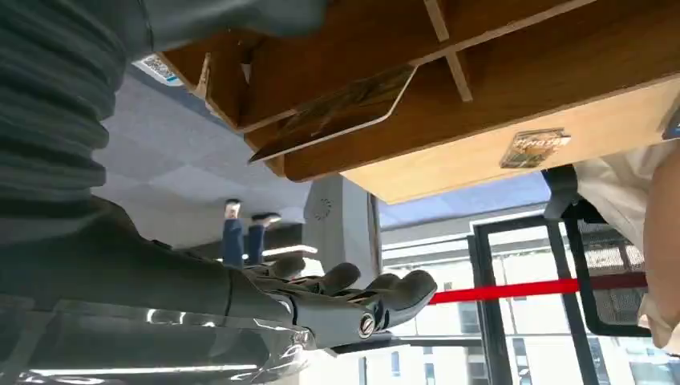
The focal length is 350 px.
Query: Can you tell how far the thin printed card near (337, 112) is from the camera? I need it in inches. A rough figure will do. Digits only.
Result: 5
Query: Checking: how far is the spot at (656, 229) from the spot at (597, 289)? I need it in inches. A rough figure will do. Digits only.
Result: 14
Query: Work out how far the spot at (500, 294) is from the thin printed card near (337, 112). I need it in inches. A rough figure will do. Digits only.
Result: 54
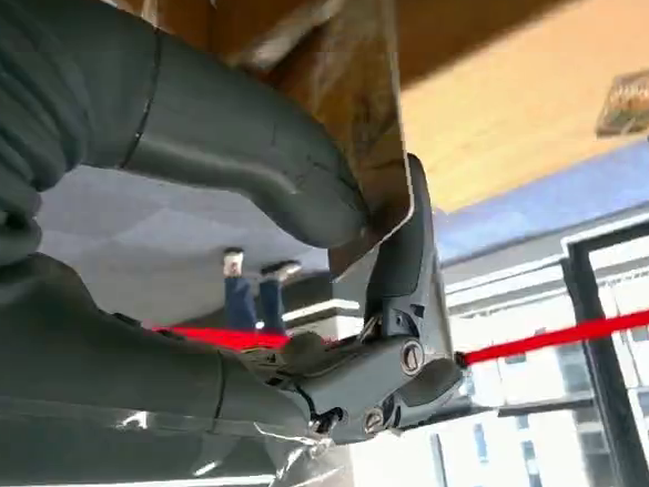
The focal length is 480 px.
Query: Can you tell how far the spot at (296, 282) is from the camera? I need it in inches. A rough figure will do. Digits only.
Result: 131
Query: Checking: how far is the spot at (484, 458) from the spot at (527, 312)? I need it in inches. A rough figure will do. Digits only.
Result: 45
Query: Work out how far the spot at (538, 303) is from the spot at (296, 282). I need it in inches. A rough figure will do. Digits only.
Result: 71
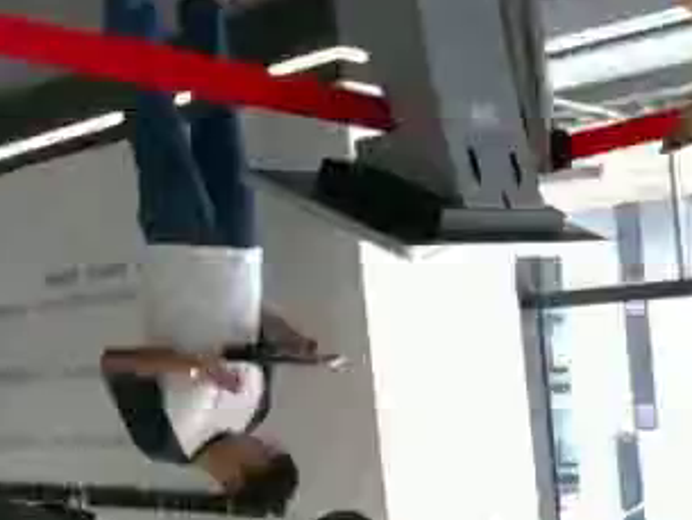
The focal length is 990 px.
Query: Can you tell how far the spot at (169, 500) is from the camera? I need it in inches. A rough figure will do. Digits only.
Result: 147
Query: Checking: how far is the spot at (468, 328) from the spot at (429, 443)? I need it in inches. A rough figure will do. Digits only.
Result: 19
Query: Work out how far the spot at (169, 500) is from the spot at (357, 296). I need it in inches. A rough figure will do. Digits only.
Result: 49
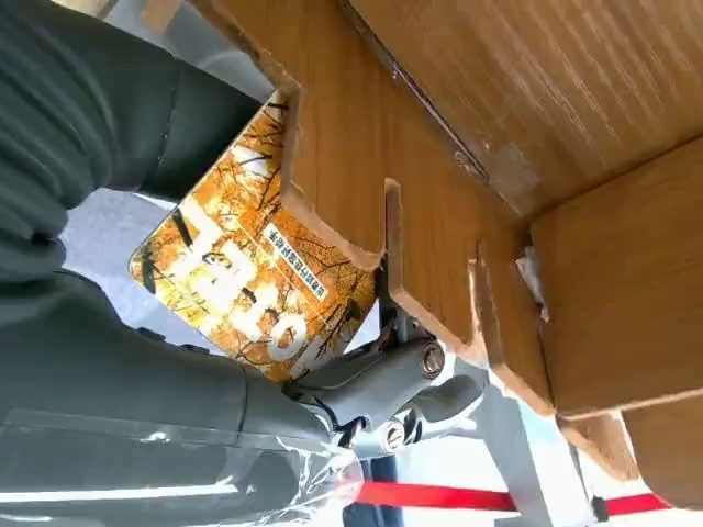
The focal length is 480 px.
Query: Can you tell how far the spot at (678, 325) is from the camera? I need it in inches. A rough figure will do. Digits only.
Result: 3
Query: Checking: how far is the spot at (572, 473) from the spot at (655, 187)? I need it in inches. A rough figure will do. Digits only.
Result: 51
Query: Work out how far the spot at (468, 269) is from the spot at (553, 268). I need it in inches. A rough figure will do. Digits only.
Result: 1
